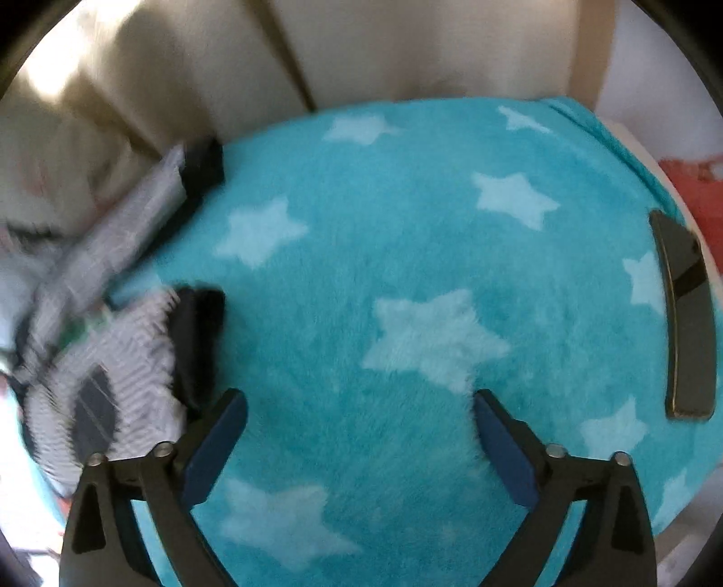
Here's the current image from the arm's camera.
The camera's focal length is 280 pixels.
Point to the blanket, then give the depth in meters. (407, 226), 0.138 m
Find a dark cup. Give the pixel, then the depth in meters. Not found
